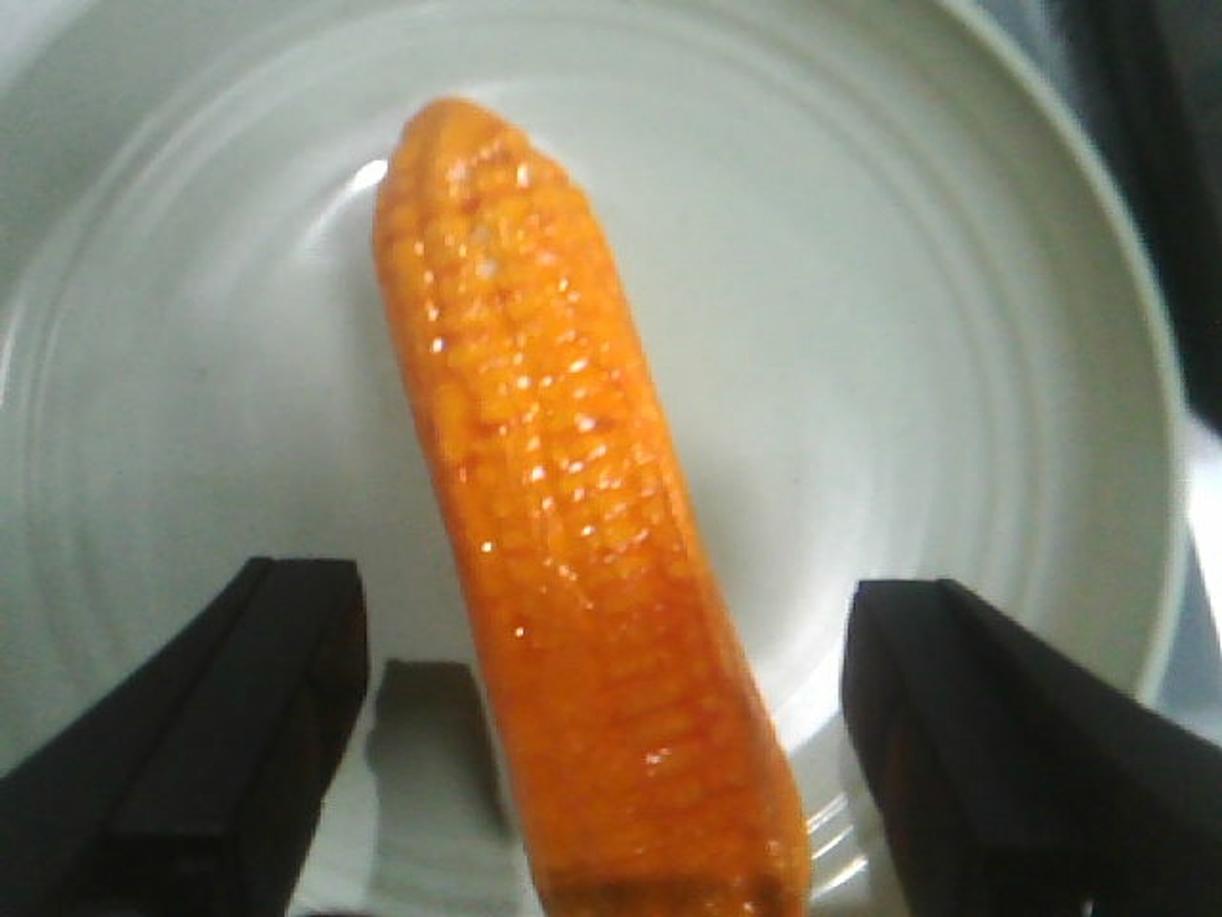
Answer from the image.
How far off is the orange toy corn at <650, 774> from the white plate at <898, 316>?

About 0.092 metres

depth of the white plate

About 0.166 metres

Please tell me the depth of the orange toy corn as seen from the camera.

About 0.116 metres

